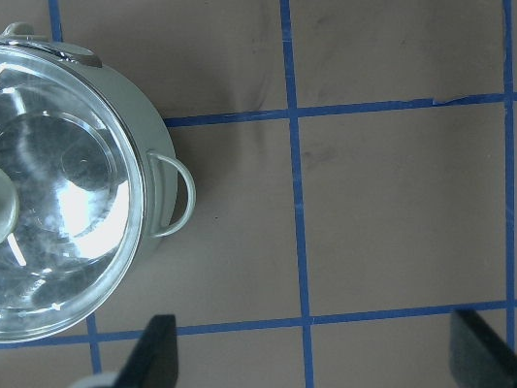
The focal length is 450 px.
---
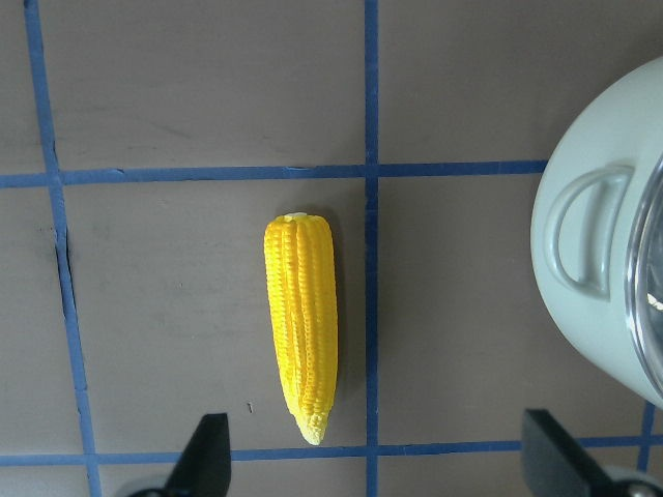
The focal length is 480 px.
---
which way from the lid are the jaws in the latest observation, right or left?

left

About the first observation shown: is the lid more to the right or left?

left

